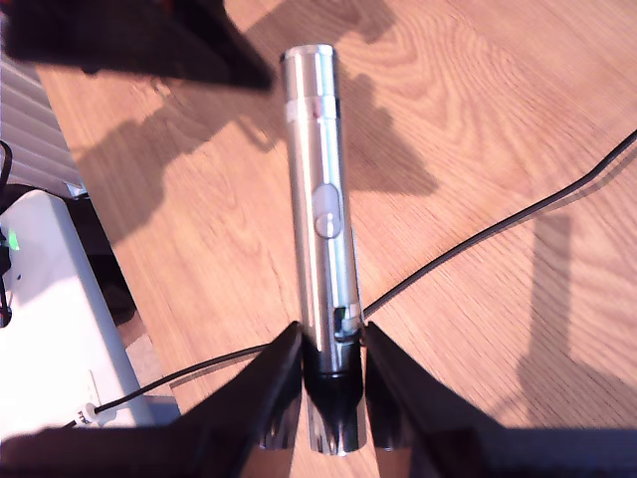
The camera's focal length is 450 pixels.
Tell me if the point at (x=194, y=311) is beyond 700 millimeters from the camera. (Y/N) -> N.
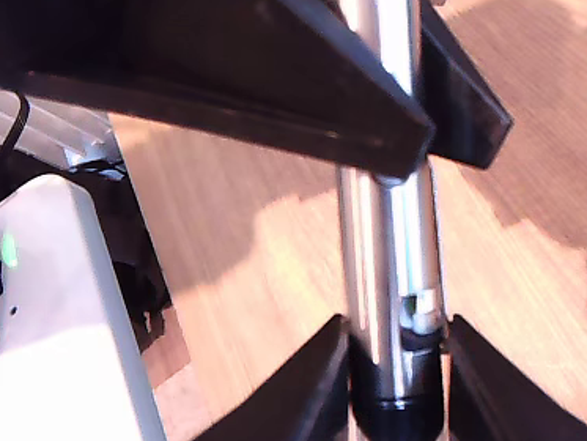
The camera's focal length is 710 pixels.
Tell me if the point at (x=356, y=366) is beyond 190 millimeters from the camera. (Y/N) -> N.
